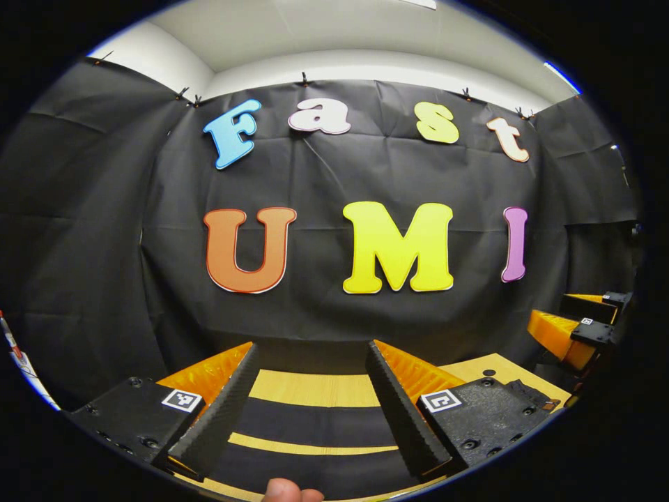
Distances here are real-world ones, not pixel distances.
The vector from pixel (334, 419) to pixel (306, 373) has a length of 10.3 inches.
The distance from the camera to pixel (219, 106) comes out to 27.9 inches.
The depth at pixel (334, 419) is 14.9 inches.
